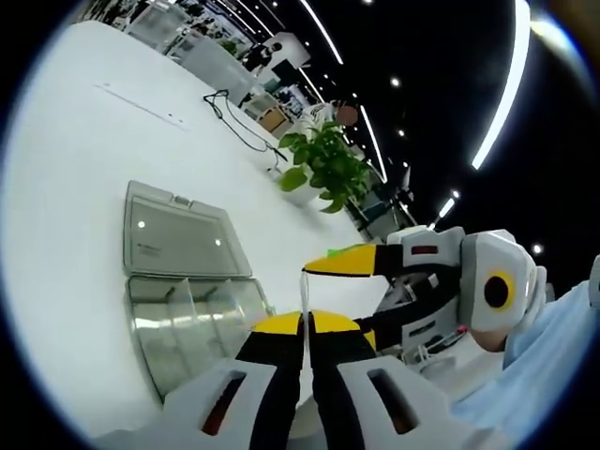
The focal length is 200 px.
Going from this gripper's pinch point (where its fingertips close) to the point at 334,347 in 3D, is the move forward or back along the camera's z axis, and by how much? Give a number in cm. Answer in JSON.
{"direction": "back", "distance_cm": 4.9}

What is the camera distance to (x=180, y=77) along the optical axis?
490mm

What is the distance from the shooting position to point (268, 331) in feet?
0.265

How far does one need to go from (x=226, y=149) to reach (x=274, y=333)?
0.529 metres

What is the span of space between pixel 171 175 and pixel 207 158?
0.141 meters

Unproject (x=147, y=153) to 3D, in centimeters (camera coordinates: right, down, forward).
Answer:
(-25.5, -11.4, 22.9)

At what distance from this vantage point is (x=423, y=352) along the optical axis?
6.375 ft

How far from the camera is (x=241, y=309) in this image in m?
0.234

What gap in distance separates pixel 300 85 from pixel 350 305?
556.4 centimetres

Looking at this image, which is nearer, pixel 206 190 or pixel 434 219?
pixel 206 190

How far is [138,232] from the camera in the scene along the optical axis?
14.4cm

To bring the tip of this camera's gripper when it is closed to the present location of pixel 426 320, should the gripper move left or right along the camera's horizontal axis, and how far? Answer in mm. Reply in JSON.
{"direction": "right", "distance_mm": 90}

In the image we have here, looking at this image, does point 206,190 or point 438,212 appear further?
point 438,212

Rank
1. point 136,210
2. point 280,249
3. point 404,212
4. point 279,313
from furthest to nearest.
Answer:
point 404,212 → point 280,249 → point 279,313 → point 136,210

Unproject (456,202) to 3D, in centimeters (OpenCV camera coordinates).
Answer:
(341.9, -47.6, 351.0)

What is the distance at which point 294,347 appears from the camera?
2.75 inches

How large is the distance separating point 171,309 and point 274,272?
0.719ft

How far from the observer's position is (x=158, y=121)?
0.938 feet

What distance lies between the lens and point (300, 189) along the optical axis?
65.9 cm

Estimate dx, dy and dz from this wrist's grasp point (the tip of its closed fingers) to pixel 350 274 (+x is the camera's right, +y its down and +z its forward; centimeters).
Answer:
(2.6, -2.6, 0.9)

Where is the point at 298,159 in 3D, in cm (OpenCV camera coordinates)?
(-2.1, -20.5, 60.9)

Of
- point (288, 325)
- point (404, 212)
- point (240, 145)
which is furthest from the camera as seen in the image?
point (404, 212)

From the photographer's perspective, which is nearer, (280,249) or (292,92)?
(280,249)

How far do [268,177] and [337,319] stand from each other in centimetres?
60.9

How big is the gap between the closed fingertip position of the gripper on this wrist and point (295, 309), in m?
0.244

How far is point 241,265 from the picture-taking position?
0.806 feet

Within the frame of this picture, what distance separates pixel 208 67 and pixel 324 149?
799 mm
